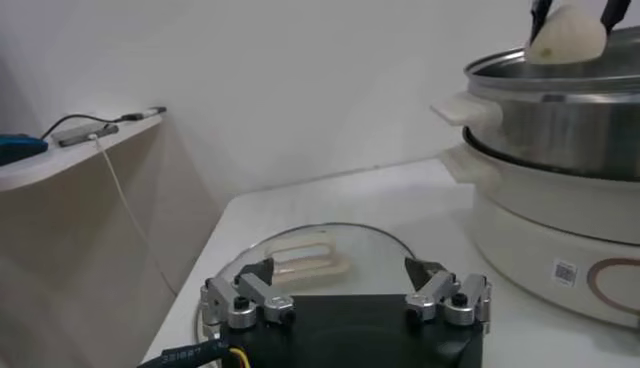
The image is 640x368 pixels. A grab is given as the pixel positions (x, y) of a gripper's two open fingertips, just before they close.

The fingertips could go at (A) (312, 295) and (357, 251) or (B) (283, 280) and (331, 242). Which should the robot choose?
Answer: B

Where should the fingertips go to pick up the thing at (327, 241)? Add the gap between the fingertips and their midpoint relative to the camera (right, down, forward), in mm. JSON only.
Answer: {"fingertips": [[273, 266], [342, 249]], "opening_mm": 88, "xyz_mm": [-19, 88, 409]}

